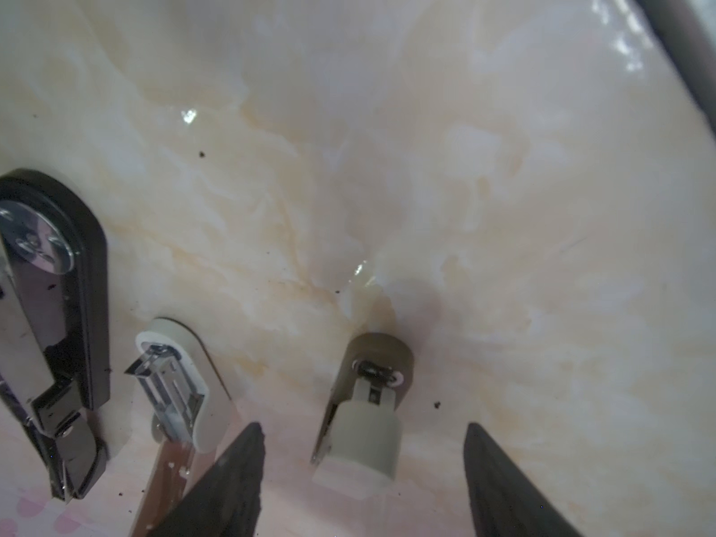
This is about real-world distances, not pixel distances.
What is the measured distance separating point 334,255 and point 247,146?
0.039 m

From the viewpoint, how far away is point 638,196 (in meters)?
0.071

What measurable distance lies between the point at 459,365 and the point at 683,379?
69mm

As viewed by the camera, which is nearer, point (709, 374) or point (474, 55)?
point (474, 55)

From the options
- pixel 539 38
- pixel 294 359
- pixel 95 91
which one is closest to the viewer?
pixel 539 38

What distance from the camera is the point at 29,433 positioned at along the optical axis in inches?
7.22

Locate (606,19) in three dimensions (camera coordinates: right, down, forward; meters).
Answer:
(0.047, -0.044, 0.056)

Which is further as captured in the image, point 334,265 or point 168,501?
point 168,501

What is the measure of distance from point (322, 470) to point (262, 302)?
59mm

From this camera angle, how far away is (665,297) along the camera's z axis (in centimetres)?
8.2

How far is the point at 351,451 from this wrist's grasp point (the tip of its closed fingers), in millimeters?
11

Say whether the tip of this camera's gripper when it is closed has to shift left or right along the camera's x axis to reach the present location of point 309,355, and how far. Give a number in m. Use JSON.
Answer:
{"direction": "left", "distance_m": 0.021}

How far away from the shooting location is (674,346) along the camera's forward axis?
0.295 feet

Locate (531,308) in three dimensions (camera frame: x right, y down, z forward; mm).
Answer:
(54, 12, 93)

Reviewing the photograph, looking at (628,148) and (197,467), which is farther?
(197,467)

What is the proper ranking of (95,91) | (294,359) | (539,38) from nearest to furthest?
(539,38) < (95,91) < (294,359)

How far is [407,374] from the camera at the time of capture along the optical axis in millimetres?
110

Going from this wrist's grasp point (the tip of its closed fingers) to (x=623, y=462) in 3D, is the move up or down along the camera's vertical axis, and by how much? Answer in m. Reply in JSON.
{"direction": "down", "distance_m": 0.024}

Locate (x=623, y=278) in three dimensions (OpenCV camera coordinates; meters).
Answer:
(0.073, 0.002, 0.082)

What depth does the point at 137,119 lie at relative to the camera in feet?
0.287

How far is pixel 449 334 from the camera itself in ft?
0.348

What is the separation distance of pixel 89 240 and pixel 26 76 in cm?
4.9

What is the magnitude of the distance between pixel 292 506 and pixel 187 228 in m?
0.227

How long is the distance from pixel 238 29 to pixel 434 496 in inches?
8.60

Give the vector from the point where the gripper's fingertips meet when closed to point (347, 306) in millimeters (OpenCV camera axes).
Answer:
(-4, -38, 15)

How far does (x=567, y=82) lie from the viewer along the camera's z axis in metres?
0.062

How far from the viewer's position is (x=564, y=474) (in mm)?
136
